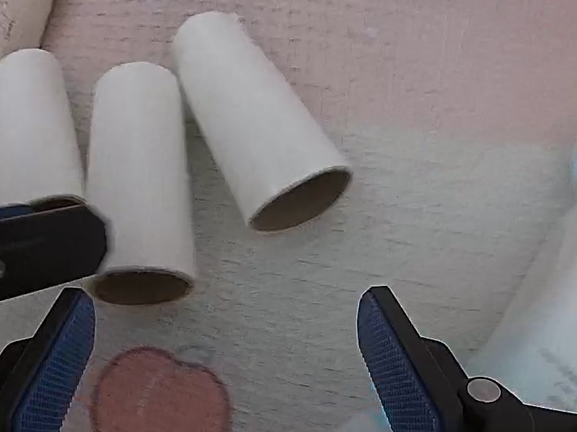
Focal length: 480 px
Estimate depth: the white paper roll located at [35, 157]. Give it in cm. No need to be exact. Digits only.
19
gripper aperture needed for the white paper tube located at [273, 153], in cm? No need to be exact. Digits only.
4
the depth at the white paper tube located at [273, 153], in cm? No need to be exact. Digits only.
17
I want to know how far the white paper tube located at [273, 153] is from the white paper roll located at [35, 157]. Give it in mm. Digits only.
98
